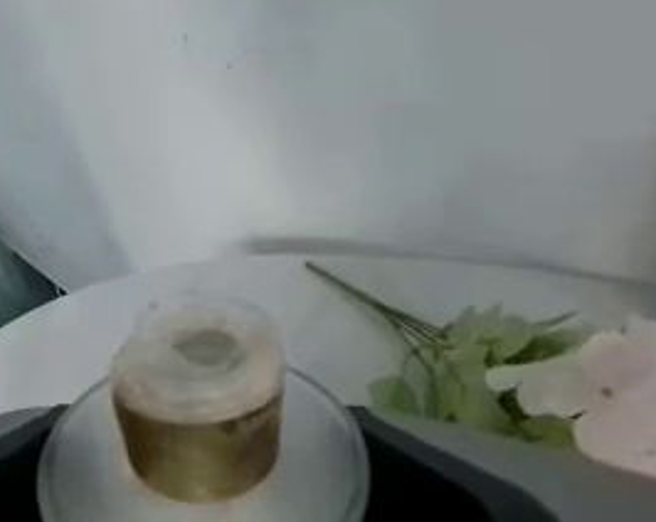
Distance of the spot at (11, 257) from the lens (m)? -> 2.118 m
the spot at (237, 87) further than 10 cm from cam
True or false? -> true
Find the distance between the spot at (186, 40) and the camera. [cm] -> 34.6 cm
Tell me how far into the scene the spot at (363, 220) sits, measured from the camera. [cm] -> 38.4 cm
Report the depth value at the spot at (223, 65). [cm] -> 34.6 cm
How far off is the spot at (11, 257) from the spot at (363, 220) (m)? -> 2.928 m
